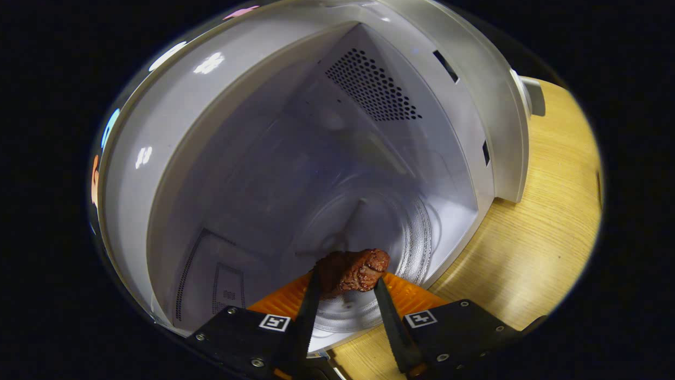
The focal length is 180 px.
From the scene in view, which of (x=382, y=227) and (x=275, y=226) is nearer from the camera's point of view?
(x=382, y=227)

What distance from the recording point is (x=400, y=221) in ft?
0.60

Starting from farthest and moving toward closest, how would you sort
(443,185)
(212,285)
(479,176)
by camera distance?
(212,285) → (443,185) → (479,176)

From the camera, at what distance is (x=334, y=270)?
123mm

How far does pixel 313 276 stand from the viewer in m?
0.12

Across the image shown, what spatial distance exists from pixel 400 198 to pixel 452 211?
0.07 m

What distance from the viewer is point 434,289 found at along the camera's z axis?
0.471 feet

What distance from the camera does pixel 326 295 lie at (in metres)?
0.12

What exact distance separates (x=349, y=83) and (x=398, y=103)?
3.4 cm

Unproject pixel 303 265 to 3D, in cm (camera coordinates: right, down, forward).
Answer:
(-5.5, 13.7, 25.0)

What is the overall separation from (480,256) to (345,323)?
176mm

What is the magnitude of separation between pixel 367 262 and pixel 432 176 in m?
0.10

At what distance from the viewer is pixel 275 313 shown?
2.57 inches

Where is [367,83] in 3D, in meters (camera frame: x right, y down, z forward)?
(0.016, -0.069, 0.080)

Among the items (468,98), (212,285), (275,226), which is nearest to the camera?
(468,98)

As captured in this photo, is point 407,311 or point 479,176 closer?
point 407,311

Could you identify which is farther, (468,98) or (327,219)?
(327,219)

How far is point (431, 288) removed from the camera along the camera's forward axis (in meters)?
0.15

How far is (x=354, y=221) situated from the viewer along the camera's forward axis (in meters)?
0.23

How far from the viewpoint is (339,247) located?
230 millimetres

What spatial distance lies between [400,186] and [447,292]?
0.16 metres

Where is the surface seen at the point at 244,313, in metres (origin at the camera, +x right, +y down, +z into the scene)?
(-0.047, 0.069, 0.055)

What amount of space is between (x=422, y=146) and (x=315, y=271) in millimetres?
136
